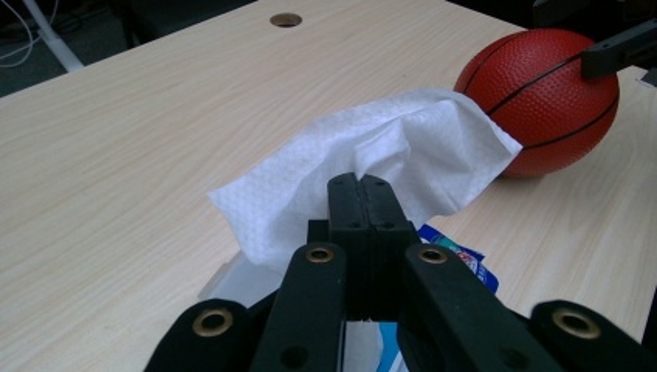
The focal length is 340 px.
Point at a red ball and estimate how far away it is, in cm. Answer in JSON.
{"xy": [550, 107], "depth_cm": 24.1}
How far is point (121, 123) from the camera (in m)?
0.356
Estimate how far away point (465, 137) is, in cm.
13.2
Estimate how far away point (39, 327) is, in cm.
22.5
